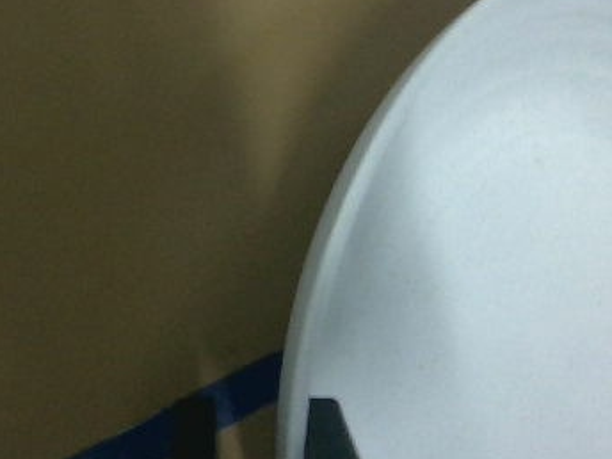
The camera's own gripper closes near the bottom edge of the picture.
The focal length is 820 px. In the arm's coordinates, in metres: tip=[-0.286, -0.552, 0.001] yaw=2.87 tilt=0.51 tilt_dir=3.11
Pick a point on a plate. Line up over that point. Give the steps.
Plate: pixel (545, 257)
Where the gripper would land: (237, 438)
Error right in the picture ≈ 0.086 m
Error up in the picture ≈ 0.031 m
Picture right, in the arm's axes = (cos(yaw), sin(yaw)) = (cos(2.87), sin(2.87)) = (-0.963, 0.268)
Picture up, in the arm's axes = (-sin(yaw), cos(yaw)) = (-0.268, -0.963)
Move = error right * picture right + error up * picture up = 0.086 * (-0.963, 0.268) + 0.031 * (-0.268, -0.963) = (-0.091, -0.007) m
New position = tip + move = (-0.286, -0.552) + (-0.091, -0.007) = (-0.377, -0.559) m
Distance to move = sqrt((-0.091)^2 + (-0.007)^2) = 0.091 m
Lined up to begin with (within 0.02 m)? 0.091 >= 0.02, so no
